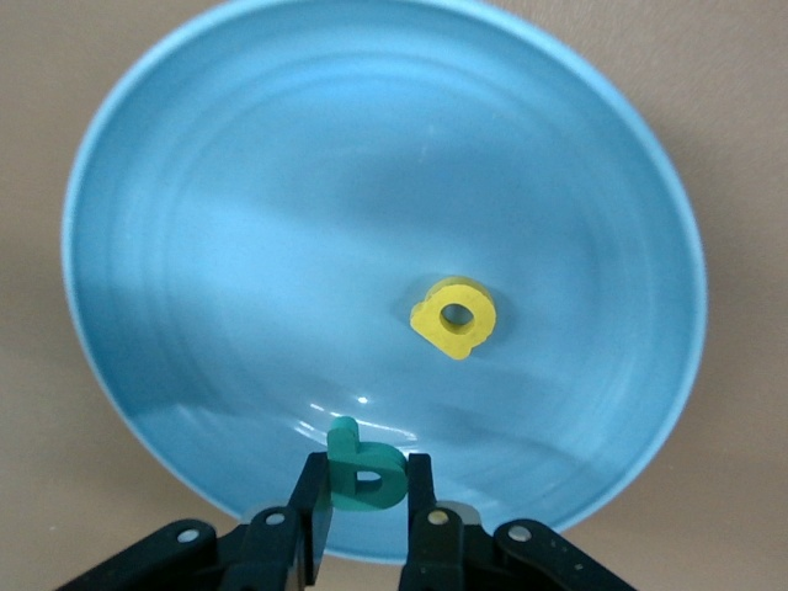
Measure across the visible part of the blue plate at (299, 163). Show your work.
Physical size ≈ 18.6 cm
Opposite edges: (63, 242), (703, 276)
Size in pixels = √((703 − 63)² + (276 − 242)²) = 641 px
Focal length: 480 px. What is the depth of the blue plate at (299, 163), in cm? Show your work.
Distance from the camera = focal length × physical size / size in pixels = 480 × 18.6 / 641 = 13.9 cm
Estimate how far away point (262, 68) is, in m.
0.130
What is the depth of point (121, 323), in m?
0.166
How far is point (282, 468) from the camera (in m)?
0.196
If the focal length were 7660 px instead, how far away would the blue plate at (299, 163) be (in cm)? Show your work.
Distance from the camera = focal length × physical size / size in pixels = 7660 × 18.6 / 641 = 222.3 cm
